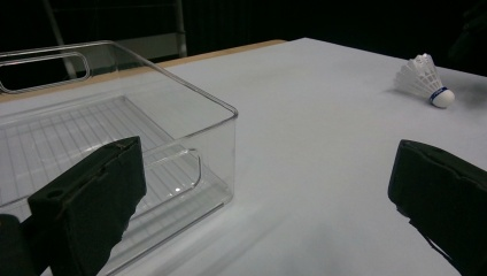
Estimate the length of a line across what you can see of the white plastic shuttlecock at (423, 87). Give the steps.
Actual size ~ 7.7 cm
Edge pixels: (408, 62), (435, 106)
Apparent size = sqrt((435 - 408)**2 + (106 - 62)**2) = 52 px
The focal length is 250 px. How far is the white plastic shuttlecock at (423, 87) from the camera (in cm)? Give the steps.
Distance from the camera = focal length * actual size / apparent size = 250 * 7.7 / 52 = 37.0 cm
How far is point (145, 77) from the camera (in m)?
0.265
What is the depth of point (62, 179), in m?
0.062
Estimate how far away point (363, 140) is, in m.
0.284
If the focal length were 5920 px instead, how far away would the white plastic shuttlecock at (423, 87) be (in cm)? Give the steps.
Distance from the camera = focal length * actual size / apparent size = 5920 * 7.7 / 52 = 876.6 cm
